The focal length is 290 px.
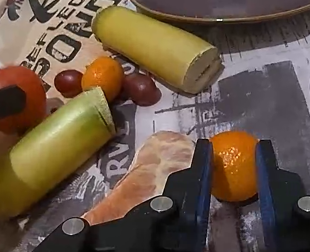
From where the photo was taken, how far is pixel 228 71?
0.631ft

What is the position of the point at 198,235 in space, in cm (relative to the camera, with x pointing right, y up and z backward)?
(1.1, -3.3, -8.1)

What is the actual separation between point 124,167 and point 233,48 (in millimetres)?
114

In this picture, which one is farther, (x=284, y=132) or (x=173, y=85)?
(x=173, y=85)

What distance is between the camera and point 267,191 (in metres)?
0.084

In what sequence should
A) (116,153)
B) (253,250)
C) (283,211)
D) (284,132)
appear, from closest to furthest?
(283,211) < (253,250) < (284,132) < (116,153)

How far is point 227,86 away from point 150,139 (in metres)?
0.063

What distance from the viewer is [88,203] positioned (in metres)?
0.174

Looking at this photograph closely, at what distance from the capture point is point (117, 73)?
199 millimetres

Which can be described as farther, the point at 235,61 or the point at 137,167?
the point at 235,61

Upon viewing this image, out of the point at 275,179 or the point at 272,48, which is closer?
the point at 275,179

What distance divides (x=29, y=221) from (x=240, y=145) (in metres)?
0.150

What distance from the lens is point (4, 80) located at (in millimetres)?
178

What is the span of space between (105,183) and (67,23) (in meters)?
0.185

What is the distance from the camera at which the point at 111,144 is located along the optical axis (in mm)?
192

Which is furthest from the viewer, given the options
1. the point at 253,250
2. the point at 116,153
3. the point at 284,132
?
the point at 116,153

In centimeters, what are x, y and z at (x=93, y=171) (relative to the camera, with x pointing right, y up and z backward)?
(-4.1, -3.0, -18.5)

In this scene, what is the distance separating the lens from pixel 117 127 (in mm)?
198

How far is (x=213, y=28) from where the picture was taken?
21.5 cm

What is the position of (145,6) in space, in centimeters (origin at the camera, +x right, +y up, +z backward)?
(-1.1, 9.3, -21.6)

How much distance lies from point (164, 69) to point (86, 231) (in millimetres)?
132

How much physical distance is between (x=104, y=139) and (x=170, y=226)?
4.29 inches

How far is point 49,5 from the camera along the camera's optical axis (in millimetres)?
319
